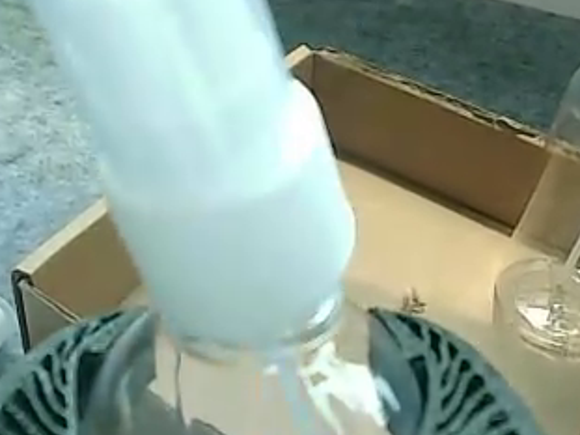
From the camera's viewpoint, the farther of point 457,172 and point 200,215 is point 457,172.
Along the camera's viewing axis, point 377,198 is 12.5 in out.
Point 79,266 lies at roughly 9.5 in from the camera.
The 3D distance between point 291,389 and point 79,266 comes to 6.0 in.
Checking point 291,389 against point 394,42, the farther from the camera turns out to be point 394,42.
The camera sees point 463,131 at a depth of 11.9 in.
